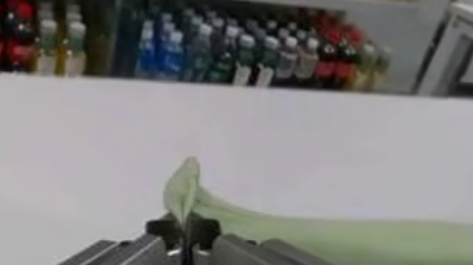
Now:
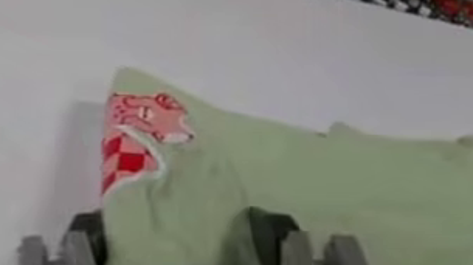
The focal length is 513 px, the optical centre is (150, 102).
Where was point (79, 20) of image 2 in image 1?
out of view
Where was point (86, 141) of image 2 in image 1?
out of view
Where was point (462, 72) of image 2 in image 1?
[377, 154]
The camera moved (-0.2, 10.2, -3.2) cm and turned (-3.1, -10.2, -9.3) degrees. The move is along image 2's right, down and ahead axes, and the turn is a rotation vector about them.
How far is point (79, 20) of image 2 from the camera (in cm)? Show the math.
Same point in image 1: out of view, so can't triangulate
Depth by eye ~ 39.5 cm
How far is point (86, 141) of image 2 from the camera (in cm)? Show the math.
Same point in image 1: out of view, so can't triangulate
Depth by eye ~ 28.5 cm
